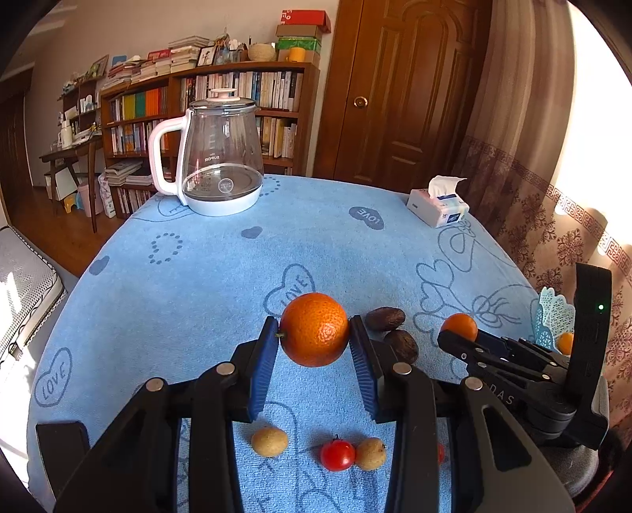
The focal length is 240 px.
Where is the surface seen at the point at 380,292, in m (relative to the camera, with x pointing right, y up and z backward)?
(0.085, -0.041, -0.300)

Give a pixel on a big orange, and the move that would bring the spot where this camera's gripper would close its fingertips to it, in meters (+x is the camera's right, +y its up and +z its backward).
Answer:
(313, 335), offset (0.000, 0.001, 0.024)

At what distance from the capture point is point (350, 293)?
29.3 cm

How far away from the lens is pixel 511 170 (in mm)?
731

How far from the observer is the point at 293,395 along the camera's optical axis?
188mm

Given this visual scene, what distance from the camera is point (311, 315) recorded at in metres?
0.110

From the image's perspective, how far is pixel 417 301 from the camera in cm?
29.6

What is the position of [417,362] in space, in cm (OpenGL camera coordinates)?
(11.1, -11.0, -22.7)

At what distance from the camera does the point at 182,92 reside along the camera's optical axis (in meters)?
1.033

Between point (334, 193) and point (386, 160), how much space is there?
3.206 ft

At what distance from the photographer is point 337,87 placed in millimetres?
1084

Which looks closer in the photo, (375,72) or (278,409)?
(278,409)

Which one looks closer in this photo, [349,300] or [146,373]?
[146,373]

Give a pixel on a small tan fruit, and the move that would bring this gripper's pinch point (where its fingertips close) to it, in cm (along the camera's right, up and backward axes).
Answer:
(269, 441), offset (-3.2, -9.7, -0.7)

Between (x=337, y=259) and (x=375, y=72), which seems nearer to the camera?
(x=337, y=259)

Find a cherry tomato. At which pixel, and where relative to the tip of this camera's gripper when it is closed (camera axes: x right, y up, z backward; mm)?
[337,454], offset (18, -108, -5)

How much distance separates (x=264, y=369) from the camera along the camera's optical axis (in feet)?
0.274

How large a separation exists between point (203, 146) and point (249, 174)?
94 millimetres

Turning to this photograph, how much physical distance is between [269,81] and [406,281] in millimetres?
1192

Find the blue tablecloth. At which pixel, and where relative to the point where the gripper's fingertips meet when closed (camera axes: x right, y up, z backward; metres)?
[221, 284], offset (-0.108, 0.006, -0.140)

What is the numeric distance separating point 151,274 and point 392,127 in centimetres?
134.7
